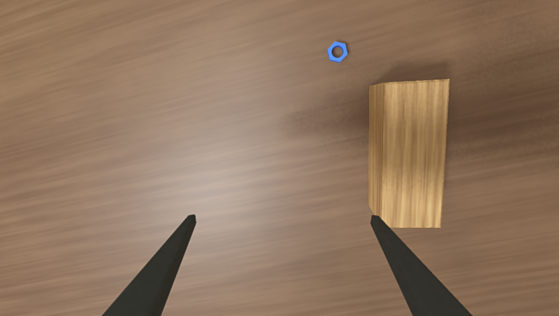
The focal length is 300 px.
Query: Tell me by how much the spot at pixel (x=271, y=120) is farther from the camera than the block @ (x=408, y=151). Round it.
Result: About 5 cm
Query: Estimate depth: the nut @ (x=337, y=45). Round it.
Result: About 21 cm
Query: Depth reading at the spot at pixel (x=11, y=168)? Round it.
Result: About 27 cm
